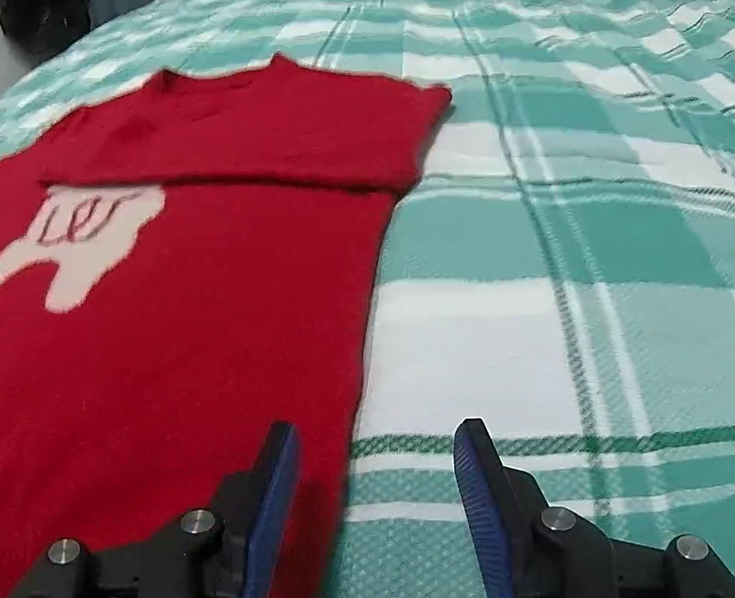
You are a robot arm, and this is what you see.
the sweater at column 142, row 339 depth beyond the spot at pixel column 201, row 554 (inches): 4.1
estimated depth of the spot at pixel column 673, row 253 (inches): 7.8
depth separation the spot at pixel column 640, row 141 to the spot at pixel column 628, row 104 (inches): 1.8
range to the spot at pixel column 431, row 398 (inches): 6.1
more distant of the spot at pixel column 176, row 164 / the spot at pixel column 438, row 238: spot at pixel column 176, row 164
